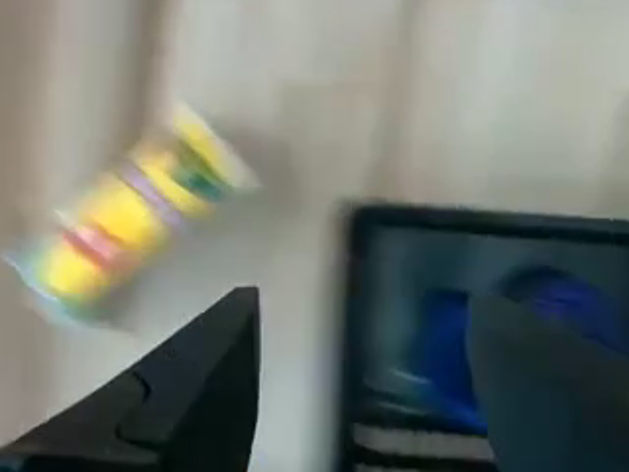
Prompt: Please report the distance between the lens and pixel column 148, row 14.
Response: It's roughly 9.8 inches from the lens.

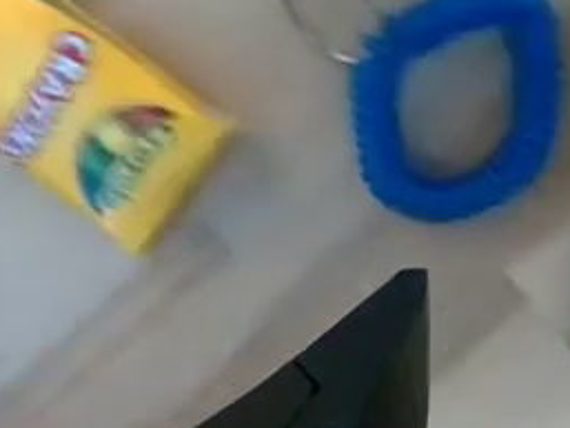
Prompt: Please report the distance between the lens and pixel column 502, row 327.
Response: It's roughly 6.9 inches from the lens.

